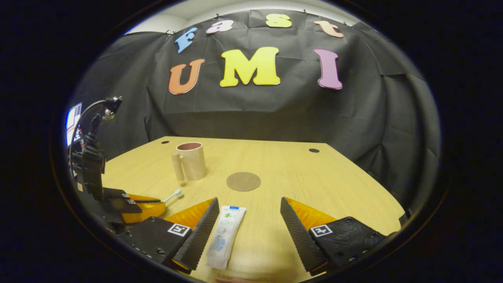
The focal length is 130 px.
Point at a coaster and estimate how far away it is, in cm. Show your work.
Location: (243, 181)
Edges: (226, 181), (260, 181)
Size in pixels = 260 − 226 = 34 px
Physical size ≈ 9.5 cm
Depth = focal length × physical size / size in pixels = 130 × 9.5 / 34 = 36.3 cm
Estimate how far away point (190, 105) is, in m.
0.720
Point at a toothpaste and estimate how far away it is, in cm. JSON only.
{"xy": [226, 235], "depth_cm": 15.0}
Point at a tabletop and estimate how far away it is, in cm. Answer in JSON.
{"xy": [314, 184], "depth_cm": 30.7}
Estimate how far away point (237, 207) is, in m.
0.231
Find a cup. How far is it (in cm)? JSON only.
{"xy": [191, 160], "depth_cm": 30.4}
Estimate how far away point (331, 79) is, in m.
0.492
